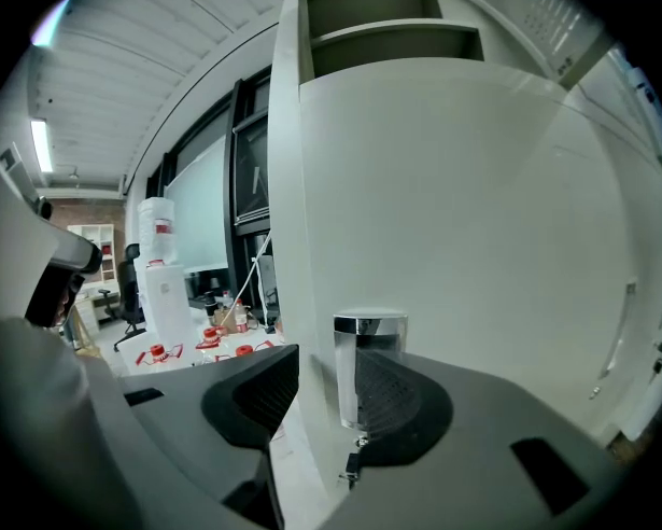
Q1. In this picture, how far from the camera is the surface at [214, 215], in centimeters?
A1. Close to 122.1 cm.

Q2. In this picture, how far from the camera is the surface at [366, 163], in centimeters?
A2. Close to 8.8 cm.

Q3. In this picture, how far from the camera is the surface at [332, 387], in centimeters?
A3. Close to 11.4 cm.

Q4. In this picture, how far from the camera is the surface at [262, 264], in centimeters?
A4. Close to 123.2 cm.

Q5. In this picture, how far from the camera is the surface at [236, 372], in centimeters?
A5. Close to 6.4 cm.

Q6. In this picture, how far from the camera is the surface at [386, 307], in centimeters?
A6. Close to 9.9 cm.

